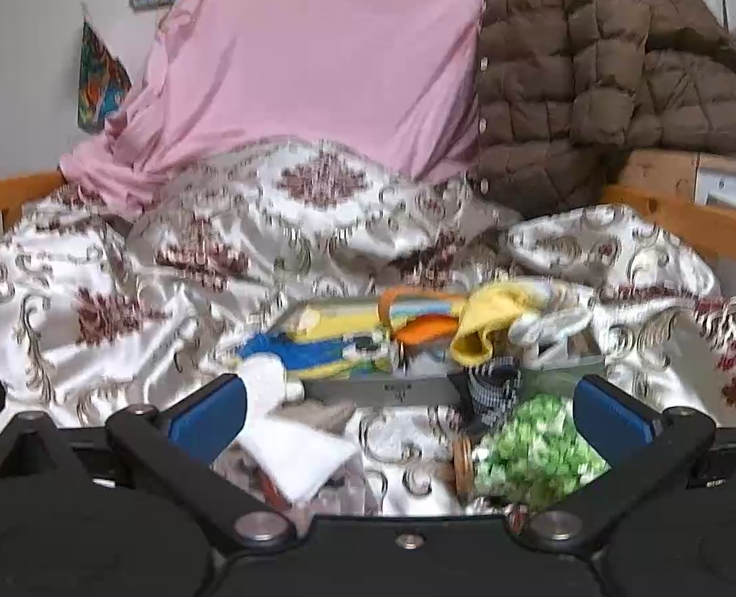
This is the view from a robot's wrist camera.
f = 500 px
Looking at this photo, what's the depth of the surface at x=388, y=264?
[a] 0.837 meters
[b] 1.696 meters
[c] 0.413 meters

a

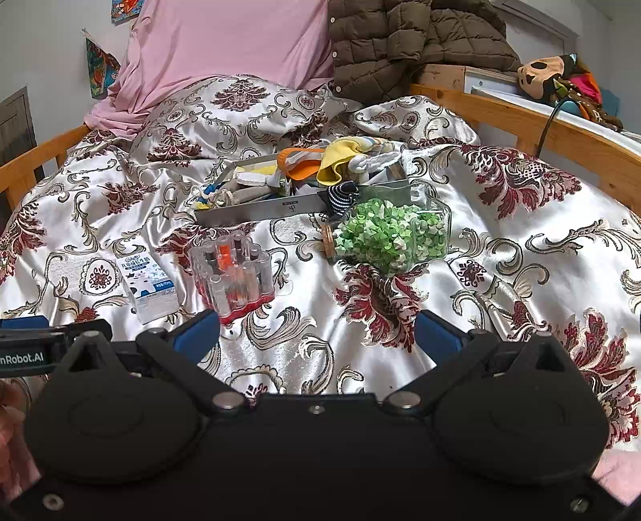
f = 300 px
Looking at this photo, what's the depth of the surface at x=418, y=456?
[a] 0.011 meters
[b] 0.080 meters
[c] 0.041 meters
[d] 0.021 meters

c

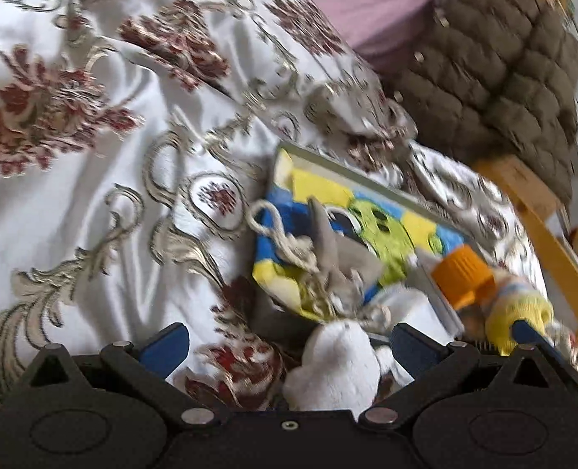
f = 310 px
Looking at this photo, what's the depth of the surface at x=469, y=208?
[a] 0.559 meters
[b] 0.274 meters

a

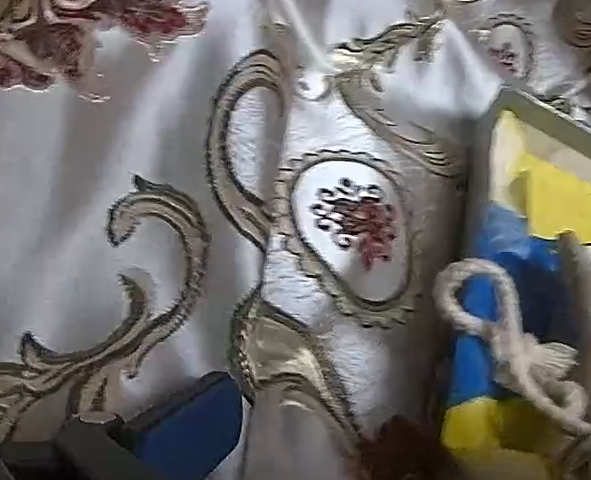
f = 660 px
Looking at this photo, what's the depth of the surface at x=304, y=271?
[a] 0.137 meters
[b] 0.222 meters
[c] 0.359 meters

b

